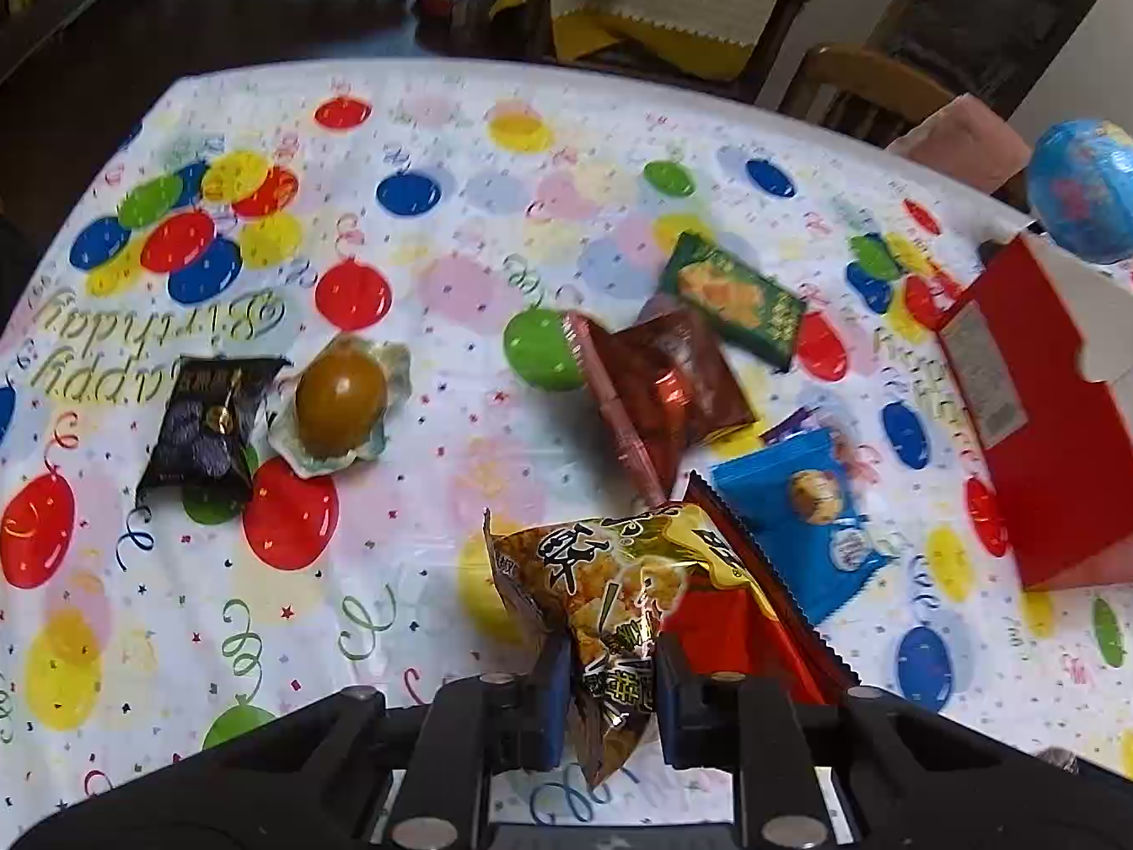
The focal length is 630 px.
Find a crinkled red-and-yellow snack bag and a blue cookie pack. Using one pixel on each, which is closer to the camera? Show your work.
Crinkled red-and-yellow snack bag: at (614, 580), depth ~ 15.6 cm
Blue cookie pack: at (787, 488), depth ~ 26.0 cm
Comparison: 15.6 < 26.0
Answer: crinkled red-and-yellow snack bag
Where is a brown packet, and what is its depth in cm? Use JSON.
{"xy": [661, 378], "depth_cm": 24.9}
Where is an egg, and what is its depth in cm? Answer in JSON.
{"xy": [343, 390], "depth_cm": 23.0}
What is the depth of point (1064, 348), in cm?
29.8
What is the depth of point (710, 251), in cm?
33.2
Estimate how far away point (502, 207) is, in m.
0.340
